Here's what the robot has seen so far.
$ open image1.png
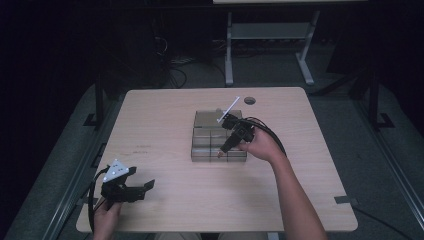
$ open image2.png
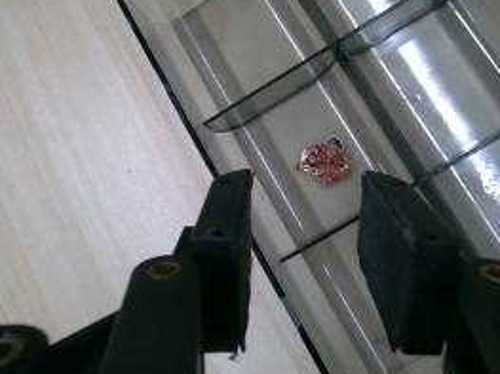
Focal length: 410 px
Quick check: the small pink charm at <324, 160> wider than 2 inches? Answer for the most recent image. no
